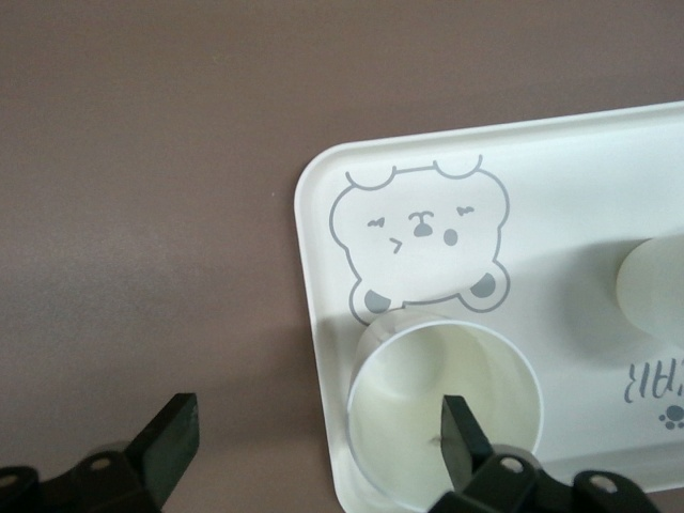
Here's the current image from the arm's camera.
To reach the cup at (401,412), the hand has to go right.
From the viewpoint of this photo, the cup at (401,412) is 23.4cm away.
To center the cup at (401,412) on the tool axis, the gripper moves 4.2cm to the right and 2.9cm down.
